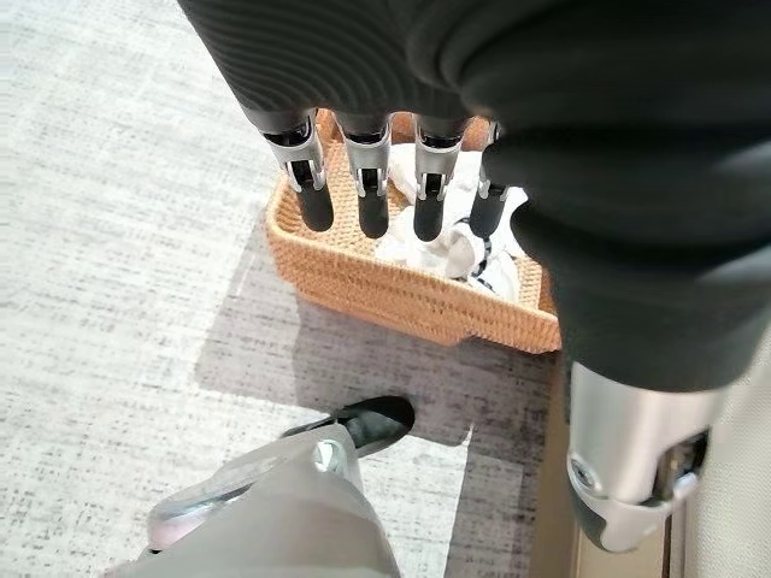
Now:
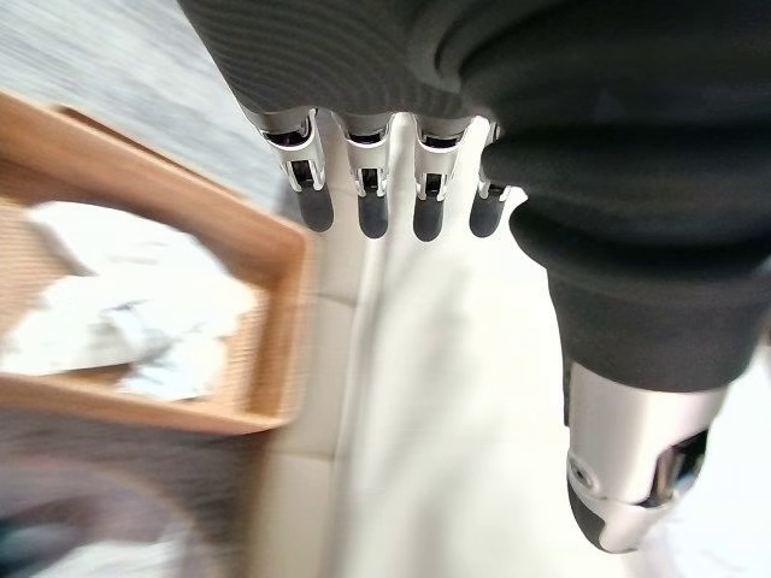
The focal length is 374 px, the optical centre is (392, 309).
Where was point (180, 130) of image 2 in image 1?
hidden
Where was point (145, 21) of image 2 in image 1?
out of view
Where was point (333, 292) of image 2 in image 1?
hidden
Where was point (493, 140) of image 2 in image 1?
on the gripper
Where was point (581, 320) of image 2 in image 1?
on the gripper
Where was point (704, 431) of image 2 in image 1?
on the gripper
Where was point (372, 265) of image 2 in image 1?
hidden
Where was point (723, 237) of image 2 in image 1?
on the gripper
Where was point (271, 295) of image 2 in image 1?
hidden
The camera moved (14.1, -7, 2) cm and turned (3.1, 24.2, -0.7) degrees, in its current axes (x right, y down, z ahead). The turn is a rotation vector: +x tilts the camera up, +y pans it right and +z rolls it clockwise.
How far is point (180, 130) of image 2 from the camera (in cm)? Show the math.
In image 1: hidden, so can't triangulate
Depth by eye ≈ 70.1 cm
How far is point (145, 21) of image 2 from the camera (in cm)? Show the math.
In image 1: out of view, so can't triangulate
Depth by eye ≈ 73.6 cm
